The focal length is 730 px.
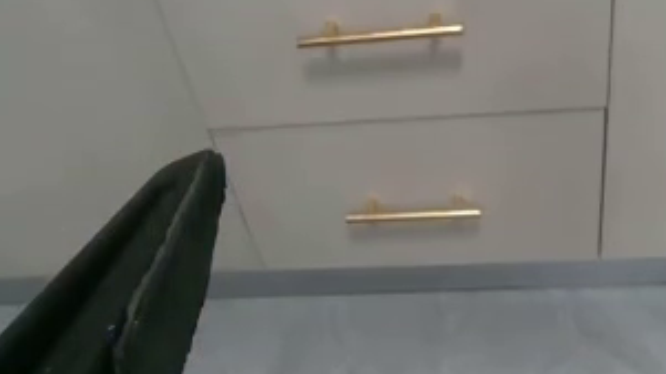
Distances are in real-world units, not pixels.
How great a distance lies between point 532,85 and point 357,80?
17.1 centimetres

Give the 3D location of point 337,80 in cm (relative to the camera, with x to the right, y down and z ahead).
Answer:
(0.6, -10.5, 72.0)

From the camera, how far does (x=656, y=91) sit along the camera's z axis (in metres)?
0.66

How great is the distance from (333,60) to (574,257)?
1.269ft

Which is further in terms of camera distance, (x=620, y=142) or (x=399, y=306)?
(x=399, y=306)

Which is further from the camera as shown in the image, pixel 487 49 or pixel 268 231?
pixel 268 231

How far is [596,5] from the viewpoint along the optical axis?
24.05 inches

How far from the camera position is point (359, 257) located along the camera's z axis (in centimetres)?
91.7

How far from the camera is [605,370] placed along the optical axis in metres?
0.83

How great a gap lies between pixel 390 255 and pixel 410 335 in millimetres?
121

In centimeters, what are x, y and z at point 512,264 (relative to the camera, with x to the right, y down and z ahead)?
(23.5, 10.1, 92.3)

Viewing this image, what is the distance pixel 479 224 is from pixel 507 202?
0.05m

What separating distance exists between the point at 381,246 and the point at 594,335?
11.38 inches

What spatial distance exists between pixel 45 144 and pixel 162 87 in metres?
0.18

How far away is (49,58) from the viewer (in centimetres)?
76.5

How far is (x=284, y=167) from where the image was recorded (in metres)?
0.82

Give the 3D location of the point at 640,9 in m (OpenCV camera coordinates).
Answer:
(0.272, -0.158, 0.607)

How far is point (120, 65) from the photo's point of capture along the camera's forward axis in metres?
0.75

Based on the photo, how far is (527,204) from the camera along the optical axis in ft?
2.62

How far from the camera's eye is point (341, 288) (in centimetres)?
102.6
